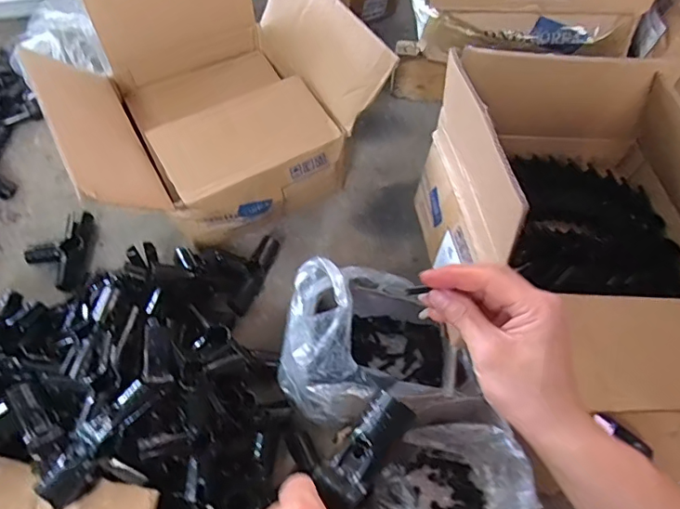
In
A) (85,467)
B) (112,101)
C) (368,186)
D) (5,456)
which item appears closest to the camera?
(85,467)

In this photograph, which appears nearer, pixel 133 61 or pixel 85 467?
pixel 85 467

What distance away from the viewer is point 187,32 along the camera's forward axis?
91.2cm

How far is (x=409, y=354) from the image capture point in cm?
76.8

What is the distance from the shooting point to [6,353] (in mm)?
620

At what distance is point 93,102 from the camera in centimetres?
77.9

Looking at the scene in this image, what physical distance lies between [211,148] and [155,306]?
25.0 centimetres

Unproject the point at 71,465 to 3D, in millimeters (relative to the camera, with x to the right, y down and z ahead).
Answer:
(-256, 202, 499)

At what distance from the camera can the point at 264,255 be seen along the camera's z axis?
2.683ft

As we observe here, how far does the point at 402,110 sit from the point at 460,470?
2.265ft

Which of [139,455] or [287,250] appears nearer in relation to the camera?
[139,455]

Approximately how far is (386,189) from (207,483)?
0.569m

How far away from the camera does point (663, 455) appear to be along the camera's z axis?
2.352 ft

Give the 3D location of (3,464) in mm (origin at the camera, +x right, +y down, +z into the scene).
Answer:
(-368, 230, 571)

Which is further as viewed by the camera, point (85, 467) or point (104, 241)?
point (104, 241)

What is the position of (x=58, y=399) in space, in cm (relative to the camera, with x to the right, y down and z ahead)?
(-30.3, 15.7, 56.2)

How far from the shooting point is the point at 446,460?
26.86 inches

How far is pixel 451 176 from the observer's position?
69.9 centimetres

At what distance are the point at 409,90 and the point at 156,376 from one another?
0.685m

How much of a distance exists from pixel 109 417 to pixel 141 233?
1.327ft

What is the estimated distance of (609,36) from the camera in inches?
31.05

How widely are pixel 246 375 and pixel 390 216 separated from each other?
15.38 inches

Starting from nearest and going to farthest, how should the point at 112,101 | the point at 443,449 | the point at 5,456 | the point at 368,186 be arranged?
the point at 5,456
the point at 443,449
the point at 112,101
the point at 368,186
